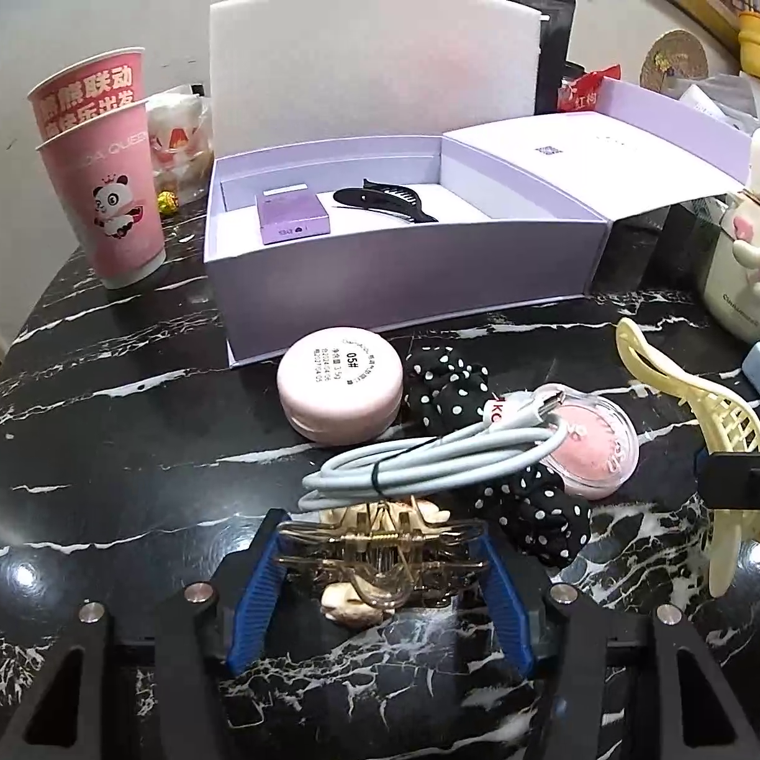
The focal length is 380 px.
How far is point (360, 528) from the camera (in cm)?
10.1
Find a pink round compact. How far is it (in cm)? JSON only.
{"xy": [340, 384], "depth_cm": 13.7}
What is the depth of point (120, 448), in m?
0.143
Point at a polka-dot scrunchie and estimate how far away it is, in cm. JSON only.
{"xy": [534, 503], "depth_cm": 11.1}
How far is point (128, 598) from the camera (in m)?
0.104
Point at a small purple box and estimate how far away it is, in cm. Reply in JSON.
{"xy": [292, 216], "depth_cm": 23.9}
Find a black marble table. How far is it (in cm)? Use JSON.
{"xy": [131, 435], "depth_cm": 14.8}
